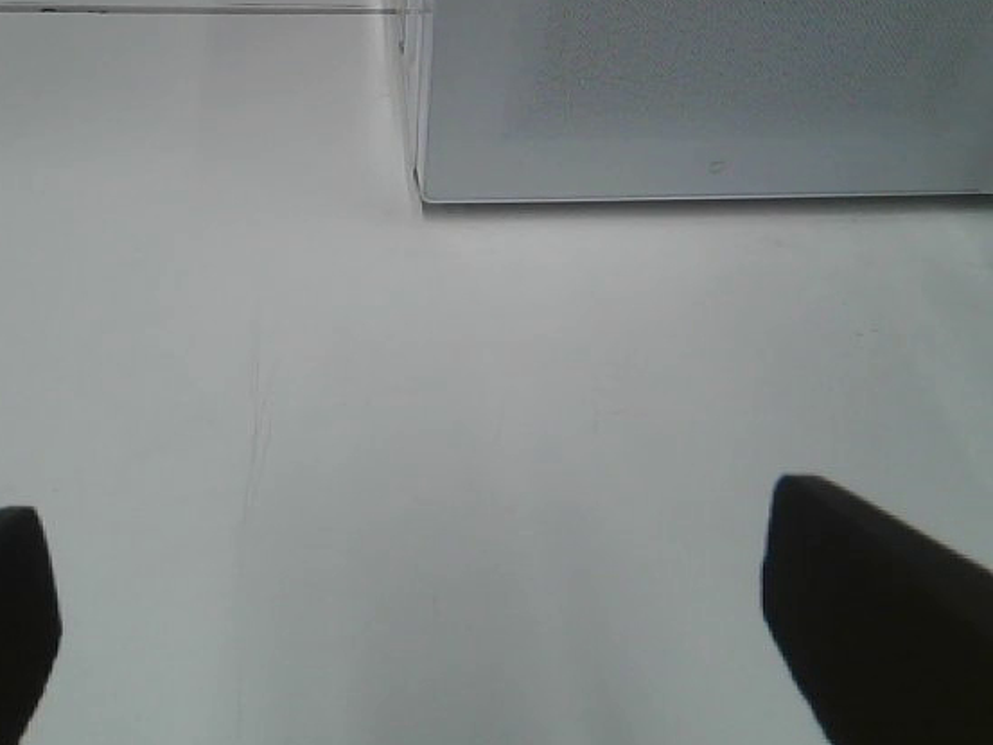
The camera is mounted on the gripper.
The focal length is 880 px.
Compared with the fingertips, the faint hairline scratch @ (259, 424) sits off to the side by 7.2 centimeters left.
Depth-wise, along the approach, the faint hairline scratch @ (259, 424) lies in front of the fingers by 28.8 centimeters.
